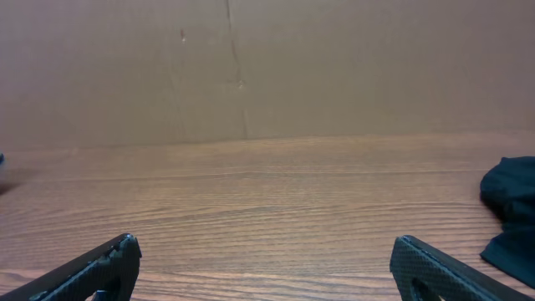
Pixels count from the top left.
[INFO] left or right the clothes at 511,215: Right.
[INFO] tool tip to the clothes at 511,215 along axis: 18.5 centimeters.
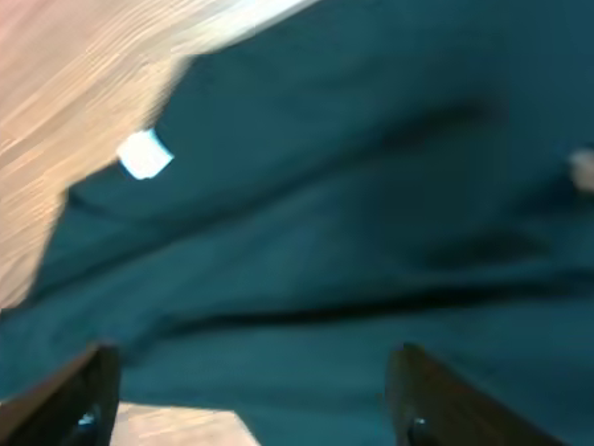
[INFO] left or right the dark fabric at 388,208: Right.
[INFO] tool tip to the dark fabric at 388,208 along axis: 21.8 centimeters.
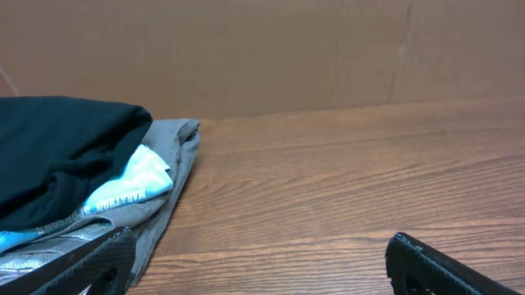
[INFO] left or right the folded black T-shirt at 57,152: Left.
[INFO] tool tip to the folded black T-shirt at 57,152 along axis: 16.4 centimeters.
